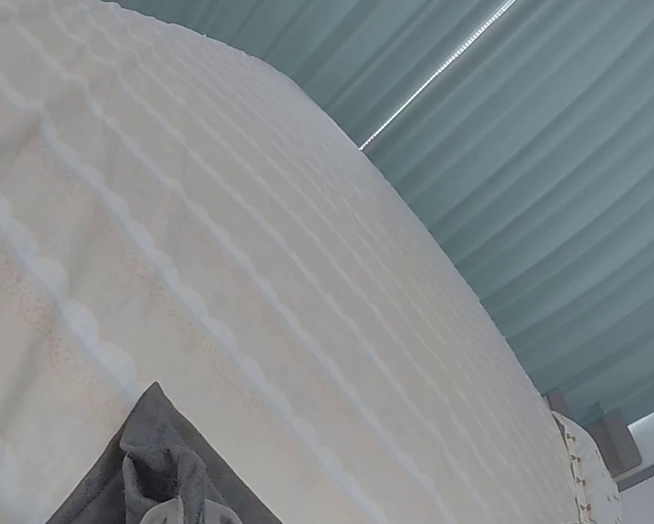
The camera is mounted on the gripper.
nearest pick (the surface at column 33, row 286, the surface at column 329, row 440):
The surface at column 33, row 286.
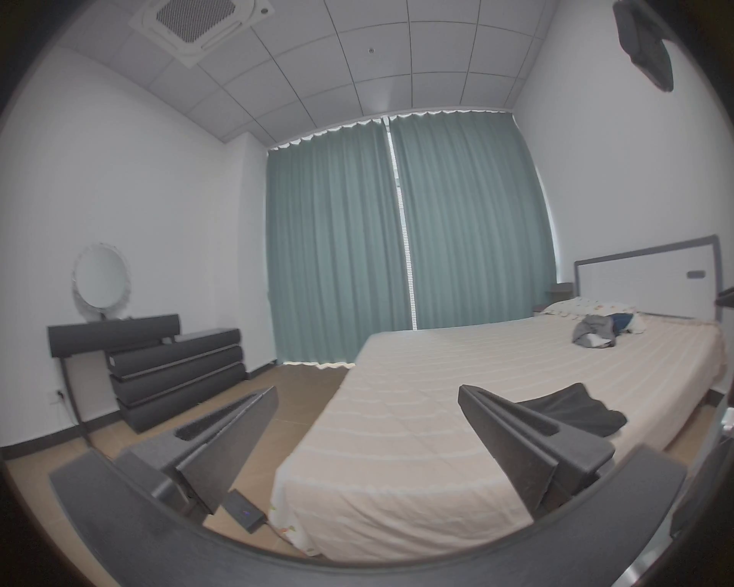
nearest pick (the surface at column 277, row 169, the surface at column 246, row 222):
The surface at column 246, row 222.
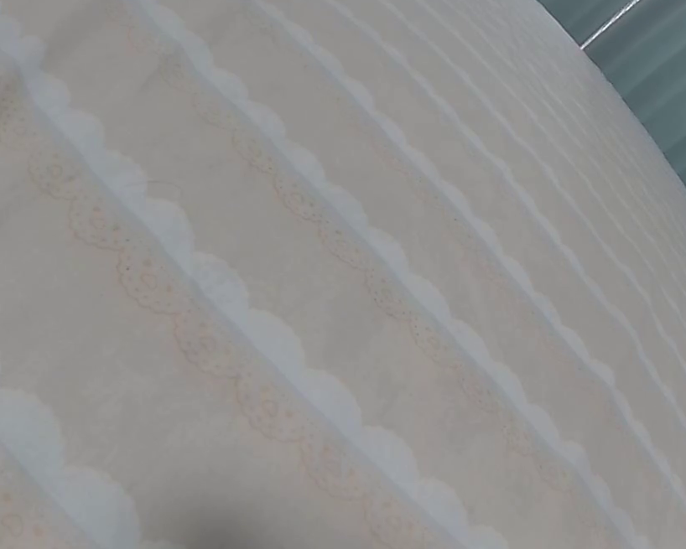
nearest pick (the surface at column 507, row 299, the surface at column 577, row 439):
The surface at column 577, row 439.
